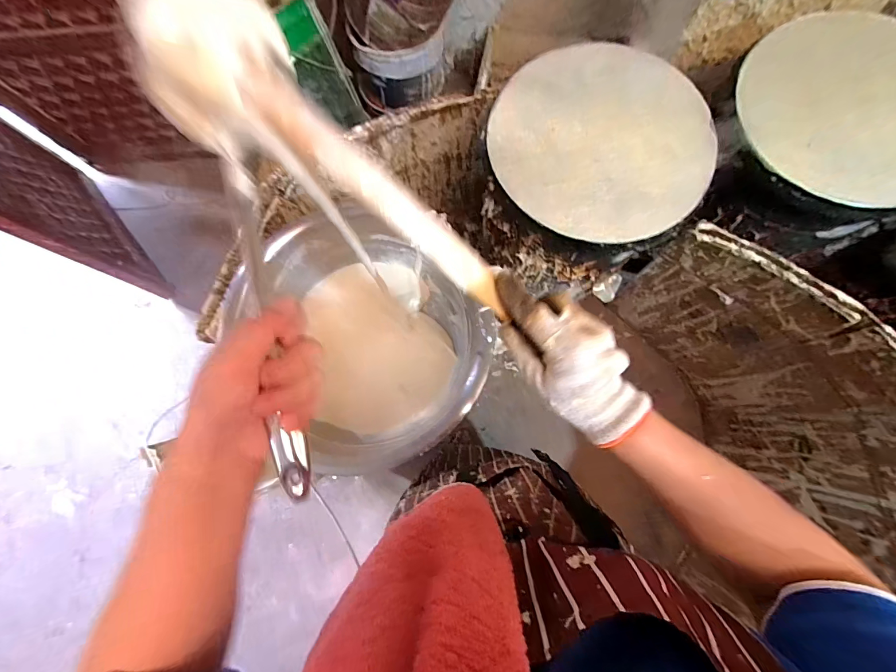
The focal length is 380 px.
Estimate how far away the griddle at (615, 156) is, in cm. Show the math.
Opposite edges: (486, 143), (718, 145)
Physical size ≈ 40.7 cm
Size in the image = sqrt((718 - 486)^2 + (145 - 143)^2) = 232 px
Depth = focal length * physical size / size in the image = 380 * 40.7 / 232 = 66.7 cm
